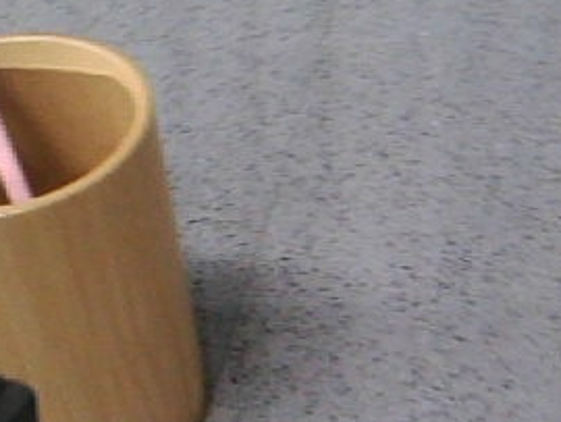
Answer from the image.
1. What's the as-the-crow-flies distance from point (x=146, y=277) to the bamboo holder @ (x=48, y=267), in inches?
around 1.3 in
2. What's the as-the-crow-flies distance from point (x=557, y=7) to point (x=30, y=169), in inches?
around 12.5 in
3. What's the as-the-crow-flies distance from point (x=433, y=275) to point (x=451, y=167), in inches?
around 2.6 in
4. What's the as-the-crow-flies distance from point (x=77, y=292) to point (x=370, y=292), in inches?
around 5.9 in
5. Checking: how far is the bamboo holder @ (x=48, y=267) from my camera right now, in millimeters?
around 266 mm
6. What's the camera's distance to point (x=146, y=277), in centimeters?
around 29.1 cm
